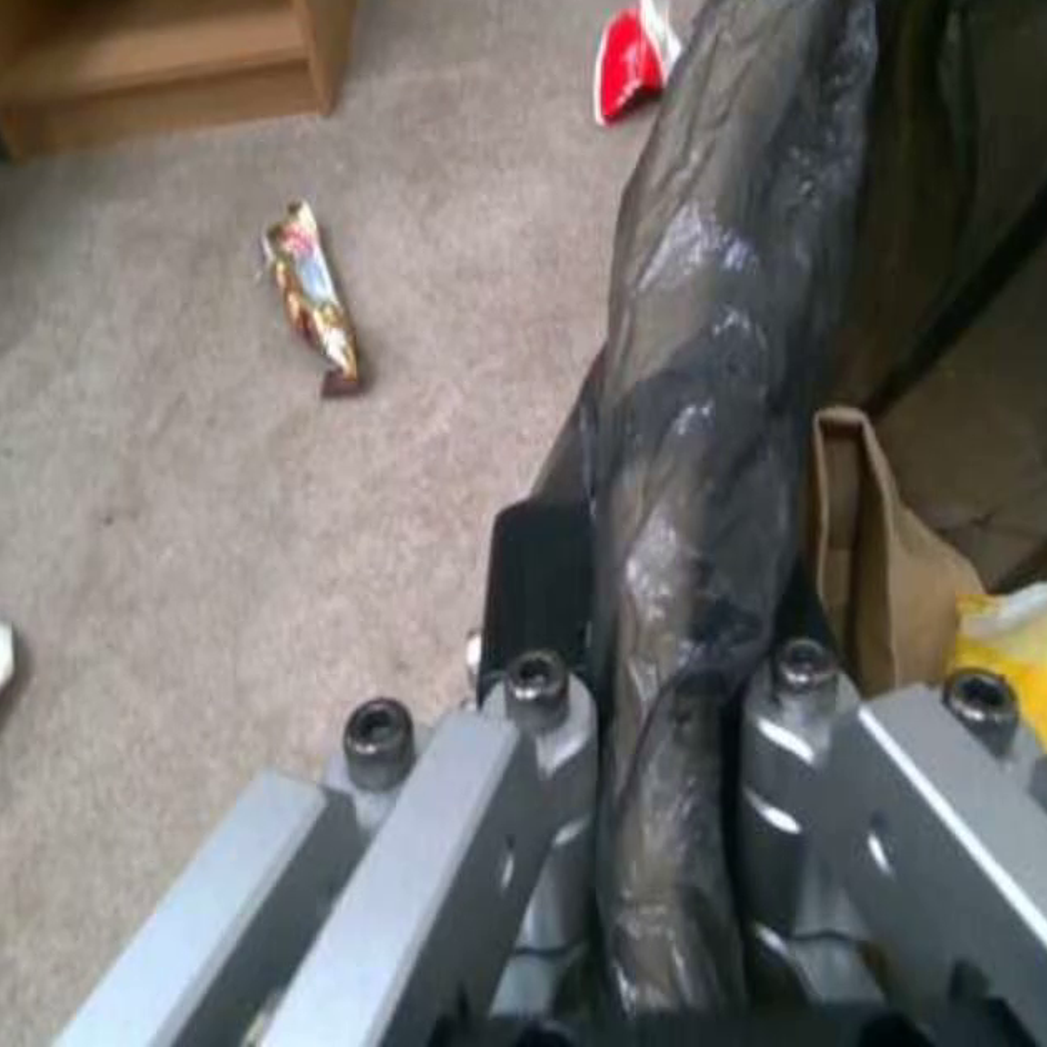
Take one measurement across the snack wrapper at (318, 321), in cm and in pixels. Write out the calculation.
Real span ~ 17.5 cm
Opposite edges: (283, 221), (344, 395)
Span in the image = sqrt((344 - 283)**2 + (395 - 221)**2) = 184 px
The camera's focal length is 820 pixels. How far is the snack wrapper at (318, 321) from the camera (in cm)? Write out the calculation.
Depth = focal length * real span / span in the image = 820 * 17.5 / 184 = 78.0 cm
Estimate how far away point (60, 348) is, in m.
0.794
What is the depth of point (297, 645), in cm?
60.3
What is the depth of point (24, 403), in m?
0.759
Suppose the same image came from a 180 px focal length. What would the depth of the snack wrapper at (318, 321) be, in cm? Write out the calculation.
Depth = focal length * real span / span in the image = 180 * 17.5 / 184 = 17.1 cm
